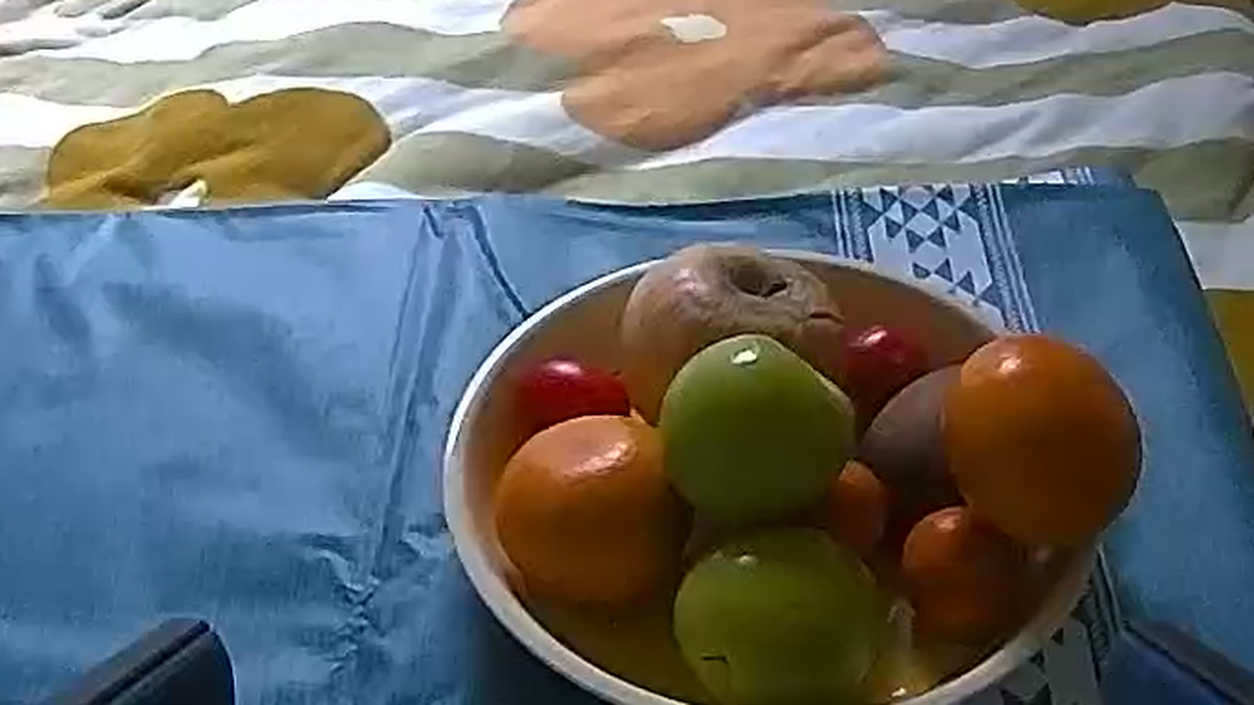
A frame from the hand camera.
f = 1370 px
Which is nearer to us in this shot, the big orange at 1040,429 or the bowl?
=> The big orange is the nearer one.
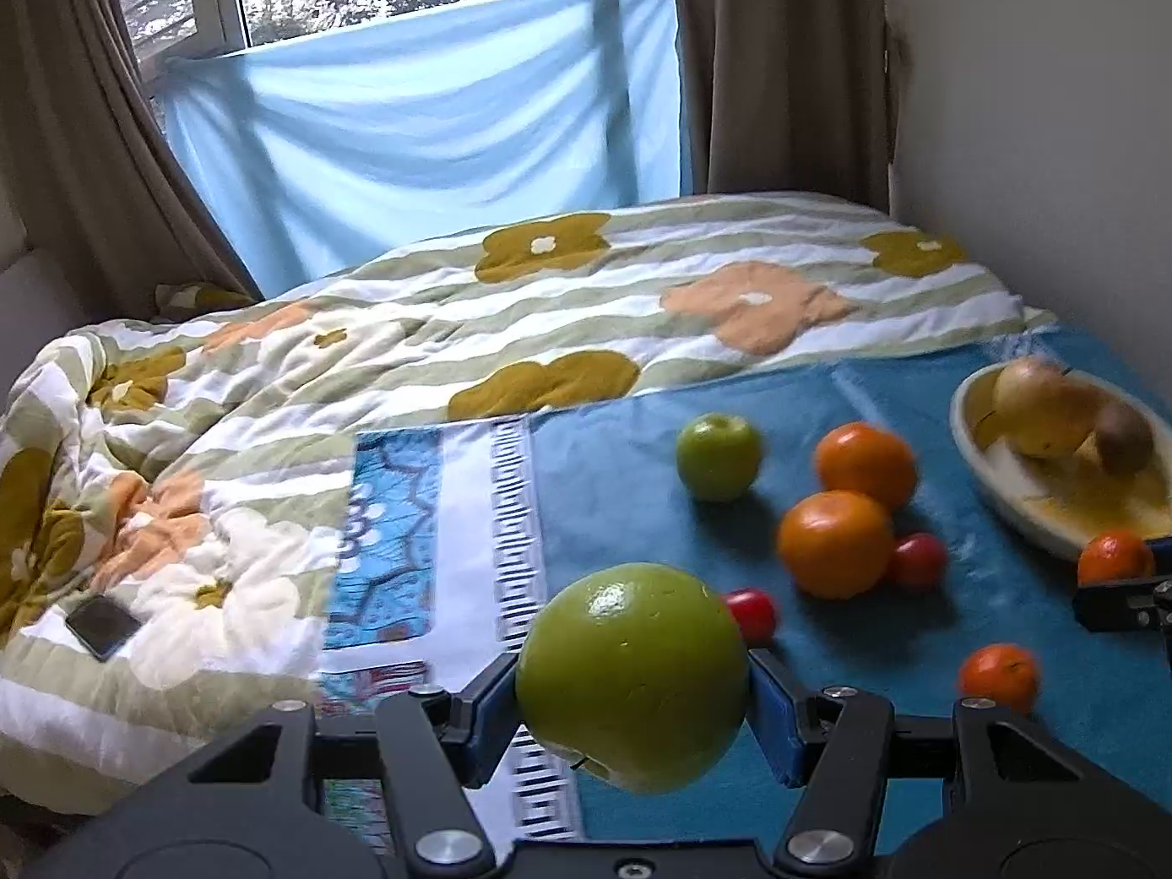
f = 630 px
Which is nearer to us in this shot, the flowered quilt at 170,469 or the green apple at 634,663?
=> The green apple is the nearer one.
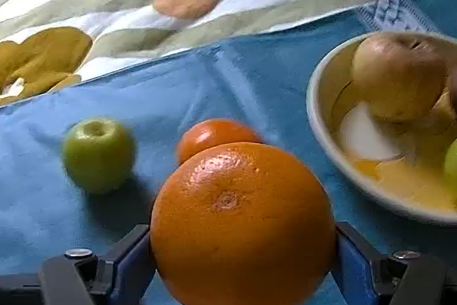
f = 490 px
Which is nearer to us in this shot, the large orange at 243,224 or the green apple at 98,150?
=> The large orange is the nearer one.
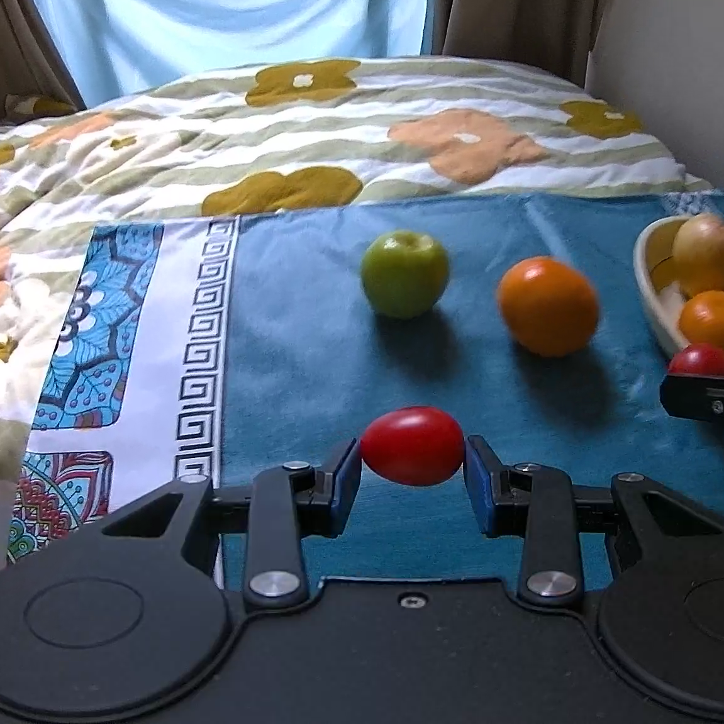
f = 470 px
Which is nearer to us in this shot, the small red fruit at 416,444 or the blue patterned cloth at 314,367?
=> The small red fruit is the nearer one.
